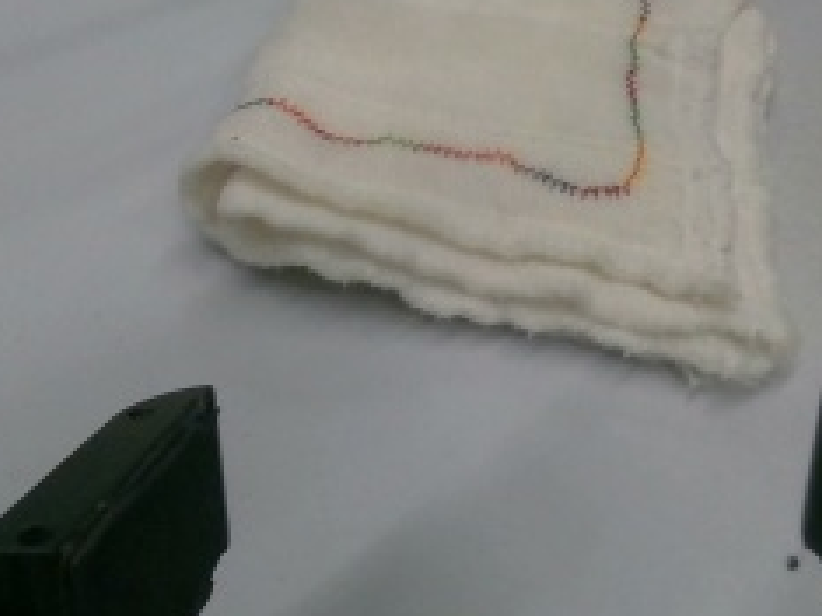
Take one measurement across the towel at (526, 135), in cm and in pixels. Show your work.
Real span ~ 13.6 cm
Edge pixels: (252, 69), (762, 193)
Span in pixels = sqrt((762 - 252)**2 + (193 - 69)**2) = 525 px
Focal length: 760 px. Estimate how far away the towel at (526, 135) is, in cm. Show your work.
Distance from the camera = focal length * real span / span in pixels = 760 * 13.6 / 525 = 19.7 cm
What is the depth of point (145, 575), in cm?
7.6
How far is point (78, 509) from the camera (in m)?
0.069
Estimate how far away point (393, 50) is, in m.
0.205
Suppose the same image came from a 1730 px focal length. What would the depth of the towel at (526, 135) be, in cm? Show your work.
Distance from the camera = focal length * real span / span in pixels = 1730 * 13.6 / 525 = 44.8 cm
